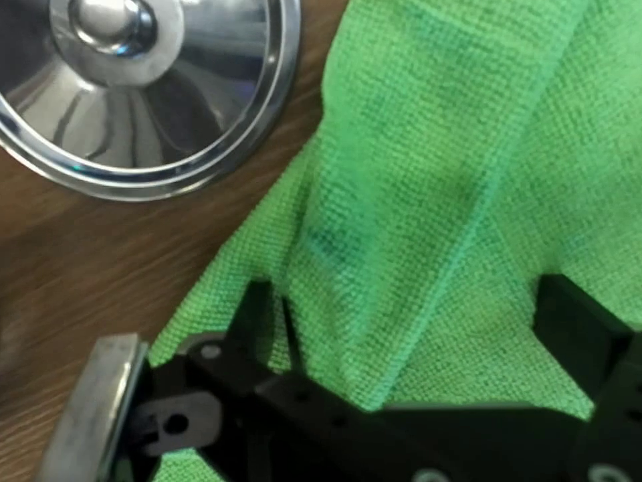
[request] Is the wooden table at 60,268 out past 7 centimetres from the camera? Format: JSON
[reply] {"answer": true}
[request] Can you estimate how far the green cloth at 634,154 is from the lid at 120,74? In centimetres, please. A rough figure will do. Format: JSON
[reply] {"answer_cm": 15}
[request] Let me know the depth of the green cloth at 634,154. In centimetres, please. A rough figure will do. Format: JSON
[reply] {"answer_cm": 15}
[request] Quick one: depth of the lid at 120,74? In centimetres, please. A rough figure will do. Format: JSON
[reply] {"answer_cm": 14}
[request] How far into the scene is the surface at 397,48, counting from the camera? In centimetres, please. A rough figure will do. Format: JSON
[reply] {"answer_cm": 14}
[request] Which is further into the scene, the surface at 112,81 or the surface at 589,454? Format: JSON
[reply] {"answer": "surface at 112,81"}
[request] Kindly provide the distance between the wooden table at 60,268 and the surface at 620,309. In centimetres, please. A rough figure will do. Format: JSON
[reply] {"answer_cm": 18}
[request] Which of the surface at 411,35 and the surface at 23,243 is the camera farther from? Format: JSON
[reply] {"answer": "surface at 23,243"}
